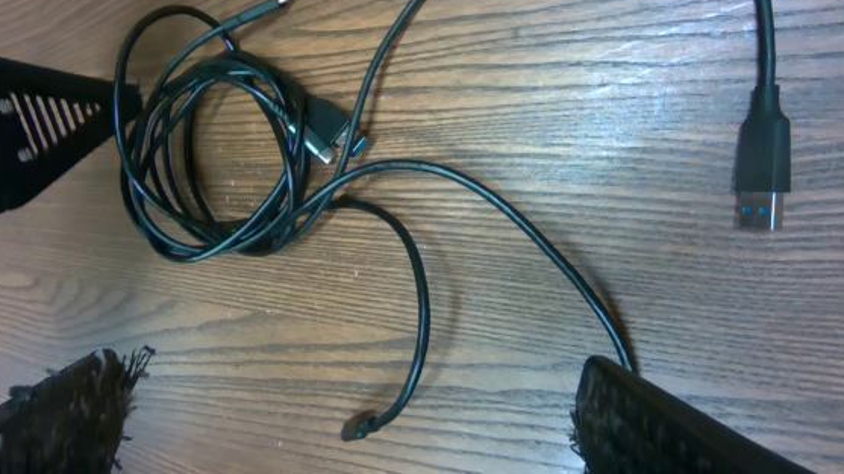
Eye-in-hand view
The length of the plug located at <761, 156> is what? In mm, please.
Around 51 mm.
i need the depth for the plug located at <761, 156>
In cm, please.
Around 17.1 cm.
